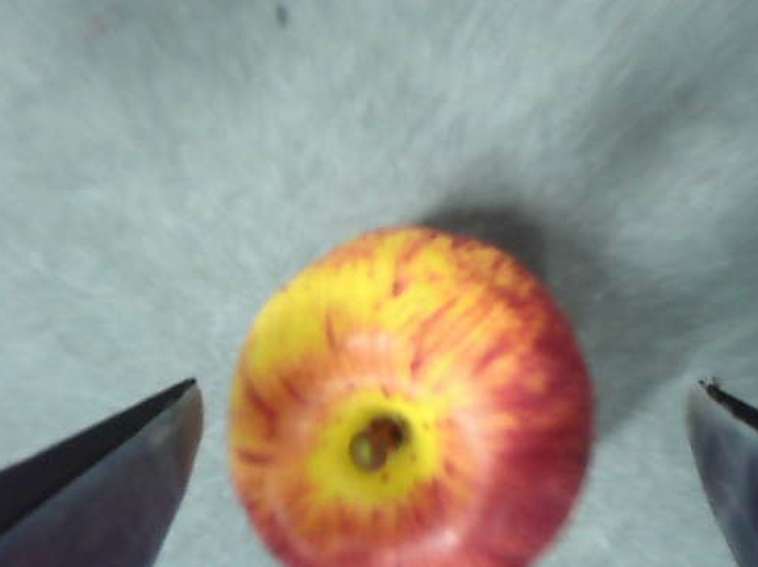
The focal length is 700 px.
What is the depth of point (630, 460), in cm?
18.4
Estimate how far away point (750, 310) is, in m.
0.18
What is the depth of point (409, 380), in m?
0.12
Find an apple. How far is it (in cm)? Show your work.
Position in the image: (412, 404)
Edges: (231, 466), (585, 368)
Span in pixels = √((585 - 231)² + (466 - 368)²) = 367 px
Actual span ≈ 7.0 cm
Depth = focal length · actual span / span in pixels = 700 · 7.0 / 367 = 13.4 cm
